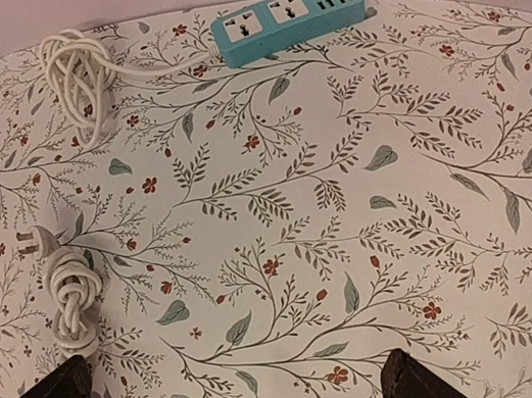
required lateral move for the teal power strip at pixel (308, 11): right
the plug at pixel (43, 245) distance (gripper tips): 281 mm
Wrist camera up/down from the gripper's centerline toward the teal power strip at pixel (308, 11): up
the teal power strip at pixel (308, 11) forward separation from the gripper tips along the gripper's pointing direction: 286 mm
